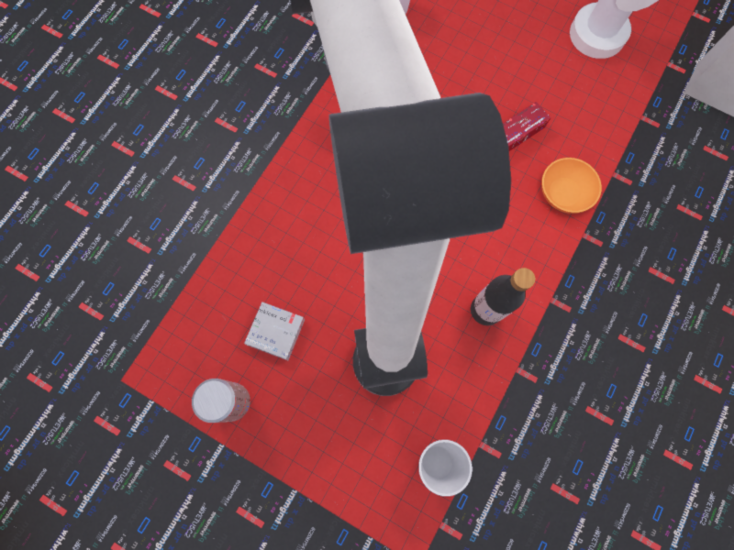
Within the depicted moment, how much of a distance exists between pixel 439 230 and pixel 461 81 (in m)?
0.867

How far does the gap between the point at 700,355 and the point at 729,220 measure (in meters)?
0.462

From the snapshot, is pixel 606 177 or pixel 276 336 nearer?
pixel 276 336

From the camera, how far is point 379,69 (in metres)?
0.342

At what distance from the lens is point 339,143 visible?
295mm

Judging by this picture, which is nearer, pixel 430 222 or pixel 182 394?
pixel 430 222

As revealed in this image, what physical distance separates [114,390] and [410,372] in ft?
3.691

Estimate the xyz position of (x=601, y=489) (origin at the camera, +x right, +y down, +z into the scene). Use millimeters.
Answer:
(659, 603, 1474)

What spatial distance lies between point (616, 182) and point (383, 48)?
1.590 m

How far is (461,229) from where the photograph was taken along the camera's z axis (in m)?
0.323

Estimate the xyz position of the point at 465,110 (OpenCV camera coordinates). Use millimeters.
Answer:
(57, -96, 305)

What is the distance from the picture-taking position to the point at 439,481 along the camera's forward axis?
863mm

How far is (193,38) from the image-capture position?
1.839 m

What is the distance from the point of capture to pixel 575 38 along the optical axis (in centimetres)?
109.4

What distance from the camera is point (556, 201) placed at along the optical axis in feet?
3.330

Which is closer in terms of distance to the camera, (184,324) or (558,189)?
(184,324)

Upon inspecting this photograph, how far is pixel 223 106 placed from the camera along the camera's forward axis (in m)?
1.770
